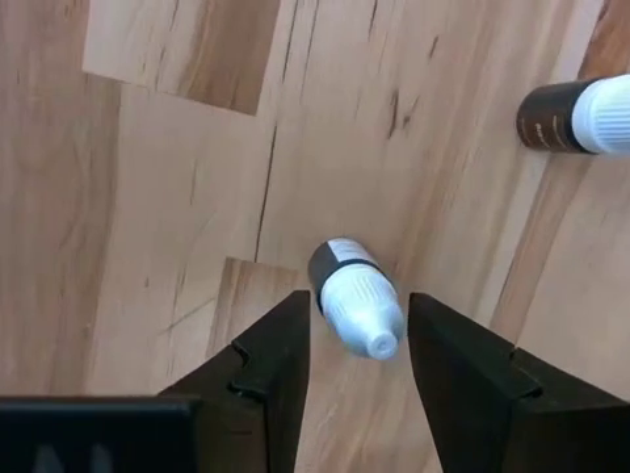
(1) The spot at pixel (625, 381) is how far from the camera?
A. 69.3 cm
B. 33.1 cm
C. 7.6 cm
D. 15.8 cm
Solution: D
(2) The spot at pixel (458, 428) is how far from the camera?
A. 4.9 cm
B. 7.7 cm
Solution: B
(3) The spot at pixel (205, 155) is how far from the camera?
A. 21.8 cm
B. 11.8 cm
Solution: B
(4) The spot at pixel (276, 270) is how far from the camera?
A. 47.3 cm
B. 19.9 cm
C. 12.9 cm
D. 30.7 cm
Solution: C
(5) The spot at pixel (154, 47) is how far from the camera?
A. 17.2 cm
B. 26.8 cm
C. 11.0 cm
D. 41.9 cm
Solution: C
(6) The spot at pixel (607, 423) is how far from the camera?
A. 2.9 cm
B. 6.2 cm
C. 4.2 cm
Solution: C
(7) Please compute the straight-line distance between the spot at pixel (154, 47) and the spot at pixel (46, 116).
A. 5.7 cm
B. 1.1 cm
C. 3.3 cm
D. 1.9 cm
Solution: C
